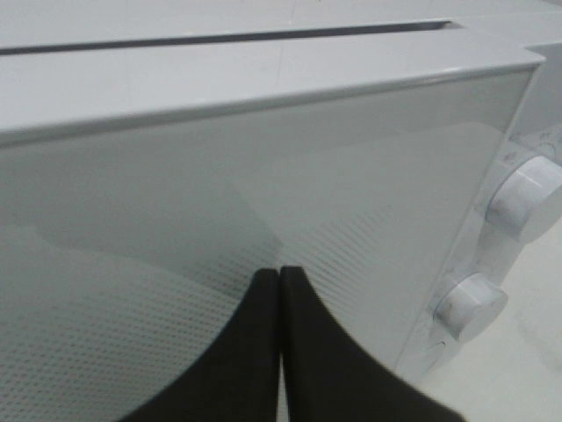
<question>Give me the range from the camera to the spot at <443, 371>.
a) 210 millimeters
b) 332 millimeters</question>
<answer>b)</answer>
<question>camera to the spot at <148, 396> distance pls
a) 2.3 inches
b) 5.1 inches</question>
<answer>b)</answer>
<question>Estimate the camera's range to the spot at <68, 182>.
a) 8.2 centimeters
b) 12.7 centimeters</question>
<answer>a)</answer>
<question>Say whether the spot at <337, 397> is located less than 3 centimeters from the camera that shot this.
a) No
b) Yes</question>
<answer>a)</answer>
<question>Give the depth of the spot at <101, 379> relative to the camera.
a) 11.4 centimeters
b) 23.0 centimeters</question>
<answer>a)</answer>
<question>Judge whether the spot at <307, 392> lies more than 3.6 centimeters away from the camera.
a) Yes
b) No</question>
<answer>a)</answer>
